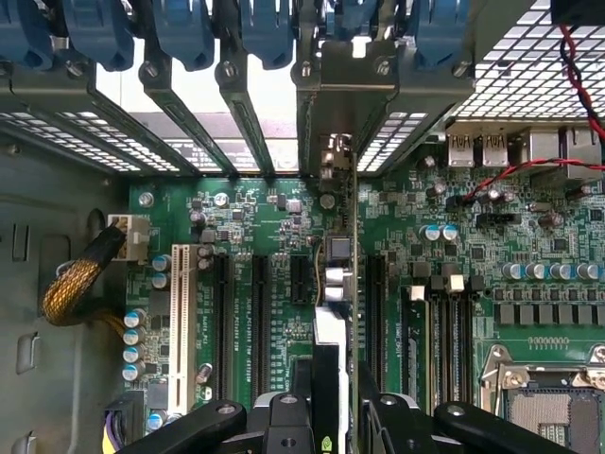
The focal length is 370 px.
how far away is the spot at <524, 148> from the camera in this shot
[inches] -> around 7.3 inches
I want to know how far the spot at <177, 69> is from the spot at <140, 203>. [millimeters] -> around 125 millimeters
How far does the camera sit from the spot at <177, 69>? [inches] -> around 3.9 inches
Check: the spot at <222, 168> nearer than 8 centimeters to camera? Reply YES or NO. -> NO
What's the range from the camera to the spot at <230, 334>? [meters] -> around 0.201 meters
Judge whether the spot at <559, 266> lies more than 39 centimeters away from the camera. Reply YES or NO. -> NO
